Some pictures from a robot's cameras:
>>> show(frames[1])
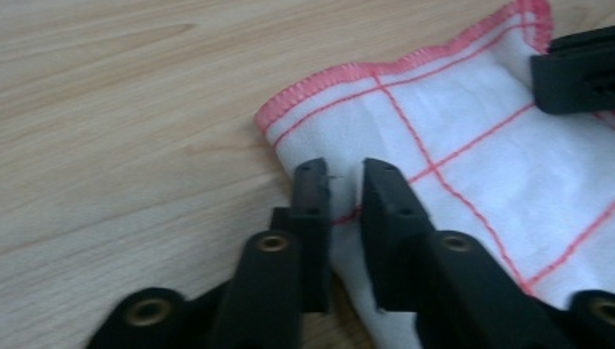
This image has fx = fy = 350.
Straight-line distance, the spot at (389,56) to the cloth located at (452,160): 0.07 m.
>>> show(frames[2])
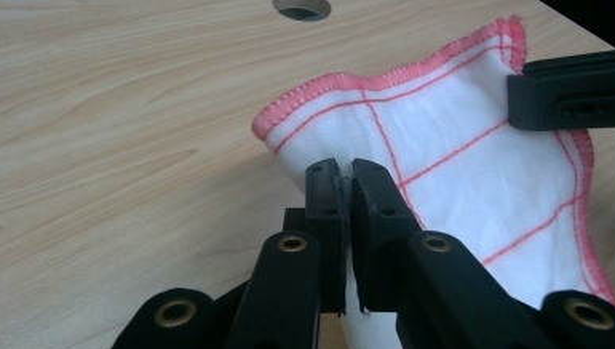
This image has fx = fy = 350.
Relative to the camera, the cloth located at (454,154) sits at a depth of 0.14 m.
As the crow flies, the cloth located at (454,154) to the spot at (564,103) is 0.04 m.
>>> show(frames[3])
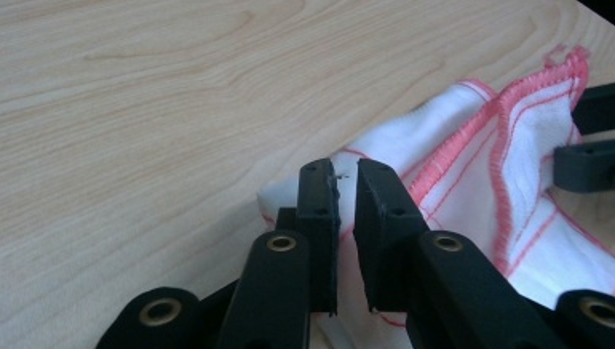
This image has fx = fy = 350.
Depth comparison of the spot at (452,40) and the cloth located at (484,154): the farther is the spot at (452,40).
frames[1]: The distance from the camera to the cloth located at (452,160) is 0.11 m.
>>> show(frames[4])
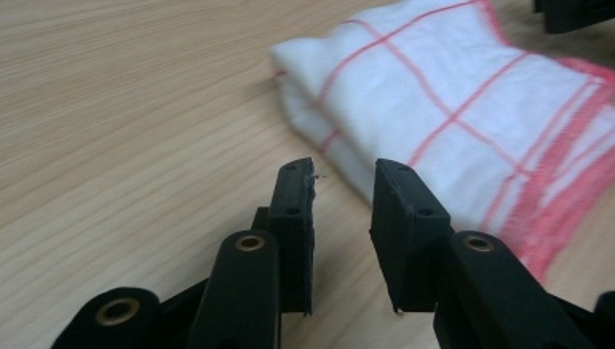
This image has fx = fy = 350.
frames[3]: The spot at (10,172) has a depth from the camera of 0.14 m.
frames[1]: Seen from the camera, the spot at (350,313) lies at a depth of 0.09 m.
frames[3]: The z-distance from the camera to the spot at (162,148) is 0.15 m.
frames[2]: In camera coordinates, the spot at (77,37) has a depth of 0.23 m.
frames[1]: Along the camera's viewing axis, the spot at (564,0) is 0.19 m out.
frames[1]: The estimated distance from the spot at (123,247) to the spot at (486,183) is 0.11 m.
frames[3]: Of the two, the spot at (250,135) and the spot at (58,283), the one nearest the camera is the spot at (58,283).
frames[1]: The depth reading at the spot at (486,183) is 0.10 m.
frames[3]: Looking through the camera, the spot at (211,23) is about 0.21 m away.
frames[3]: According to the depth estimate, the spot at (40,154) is 0.14 m from the camera.
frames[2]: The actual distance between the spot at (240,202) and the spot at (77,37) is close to 0.17 m.
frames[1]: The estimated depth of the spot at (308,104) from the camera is 0.10 m.
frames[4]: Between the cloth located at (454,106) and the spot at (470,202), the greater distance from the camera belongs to the cloth located at (454,106).
